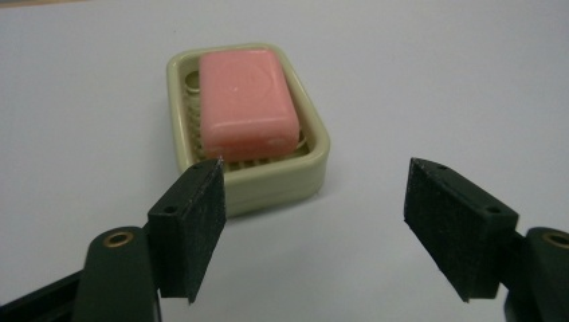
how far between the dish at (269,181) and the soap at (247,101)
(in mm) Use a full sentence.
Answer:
The real-world distance between the dish at (269,181) and the soap at (247,101) is approximately 47 mm.
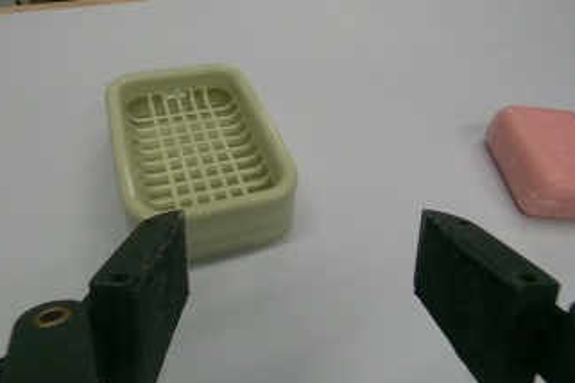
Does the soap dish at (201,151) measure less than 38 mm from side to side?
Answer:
no
